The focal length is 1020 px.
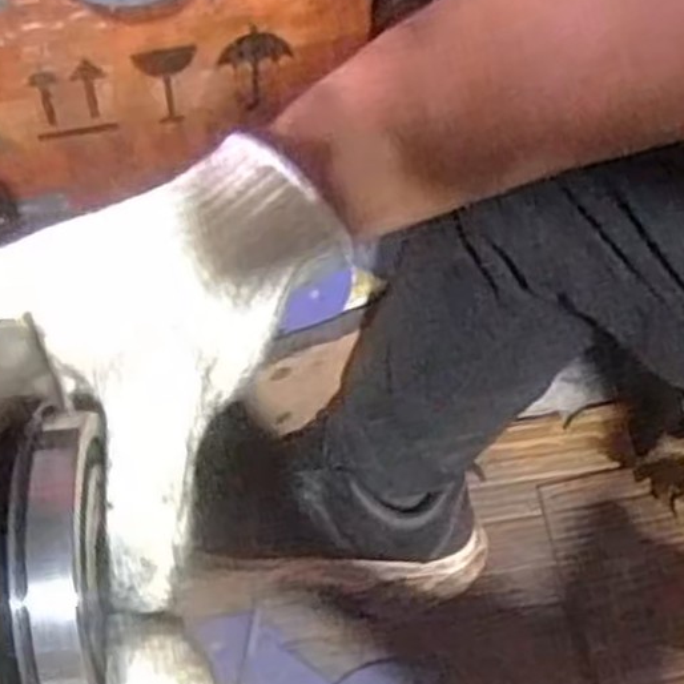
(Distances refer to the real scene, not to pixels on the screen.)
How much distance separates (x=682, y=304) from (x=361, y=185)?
166 millimetres

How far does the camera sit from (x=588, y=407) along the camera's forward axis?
0.866 m

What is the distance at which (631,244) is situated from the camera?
1.363ft

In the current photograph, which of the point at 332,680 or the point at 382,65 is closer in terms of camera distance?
the point at 382,65

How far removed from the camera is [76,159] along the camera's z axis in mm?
741

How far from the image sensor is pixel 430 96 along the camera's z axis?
1.070ft

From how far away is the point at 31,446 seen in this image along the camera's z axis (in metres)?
0.256

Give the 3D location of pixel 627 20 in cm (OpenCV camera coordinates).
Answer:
(9.1, -10.2, 33.6)

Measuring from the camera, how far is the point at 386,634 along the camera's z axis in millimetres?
796

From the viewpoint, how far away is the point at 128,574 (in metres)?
0.269

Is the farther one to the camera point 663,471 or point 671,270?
point 663,471

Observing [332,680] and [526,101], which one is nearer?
[526,101]

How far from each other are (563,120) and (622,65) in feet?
0.081

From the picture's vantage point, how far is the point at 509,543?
0.832 m

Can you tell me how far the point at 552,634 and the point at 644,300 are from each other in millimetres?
441

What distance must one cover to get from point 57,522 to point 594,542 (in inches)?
25.75

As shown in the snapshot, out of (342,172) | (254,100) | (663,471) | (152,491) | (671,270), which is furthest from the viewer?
(663,471)

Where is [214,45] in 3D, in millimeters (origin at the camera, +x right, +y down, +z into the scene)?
(-86, -198, 704)

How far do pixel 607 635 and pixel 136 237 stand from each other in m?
0.618

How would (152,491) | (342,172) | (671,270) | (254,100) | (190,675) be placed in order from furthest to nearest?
(254,100) → (671,270) → (342,172) → (152,491) → (190,675)

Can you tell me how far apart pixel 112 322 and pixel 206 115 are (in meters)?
0.482

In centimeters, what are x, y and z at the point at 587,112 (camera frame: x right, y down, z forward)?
(8.2, -7.6, 34.8)

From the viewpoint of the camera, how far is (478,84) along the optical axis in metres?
0.329
